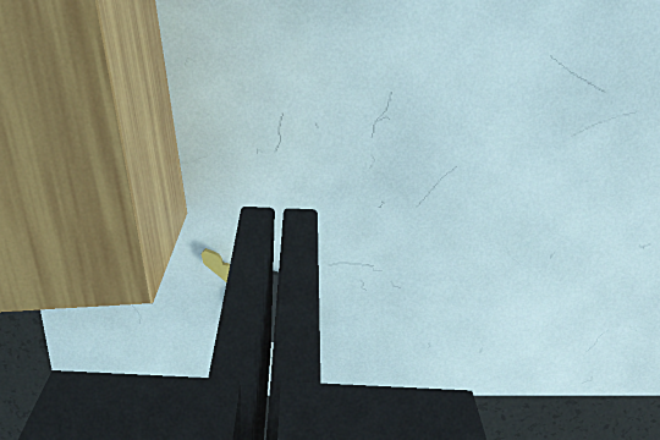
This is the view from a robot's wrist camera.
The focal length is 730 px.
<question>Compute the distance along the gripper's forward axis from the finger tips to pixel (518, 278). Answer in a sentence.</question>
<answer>Moving straight along its axis, the tool tip reaches the level of pixel (518, 278) after 14.0 cm.</answer>
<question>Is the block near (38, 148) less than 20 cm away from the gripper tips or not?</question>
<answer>Yes</answer>
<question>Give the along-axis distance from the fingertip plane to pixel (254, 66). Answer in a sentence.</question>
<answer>Depth-wise, along the approach, pixel (254, 66) lies in front of the fingers by 14.4 cm.</answer>
